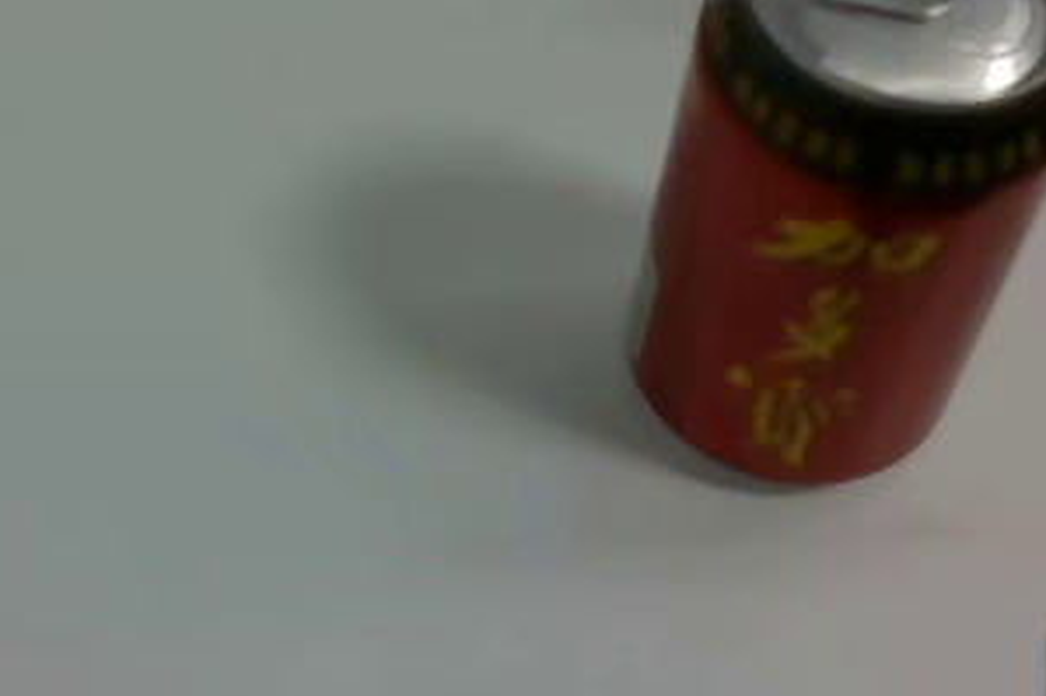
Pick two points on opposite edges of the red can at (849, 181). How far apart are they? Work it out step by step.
True size: about 6.3 cm
Edge pixels: (680, 114), (1015, 248)
Size in the image = sqrt((1015 - 680)^2 + (248 - 114)^2) = 361 px
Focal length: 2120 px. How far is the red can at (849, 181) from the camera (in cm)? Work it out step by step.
Depth = focal length * true size / size in the image = 2120 * 6.3 / 361 = 37.0 cm
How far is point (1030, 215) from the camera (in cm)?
38.0
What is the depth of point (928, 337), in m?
0.401
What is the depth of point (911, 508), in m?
0.439
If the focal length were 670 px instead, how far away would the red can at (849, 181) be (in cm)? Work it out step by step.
Depth = focal length * true size / size in the image = 670 * 6.3 / 361 = 11.7 cm
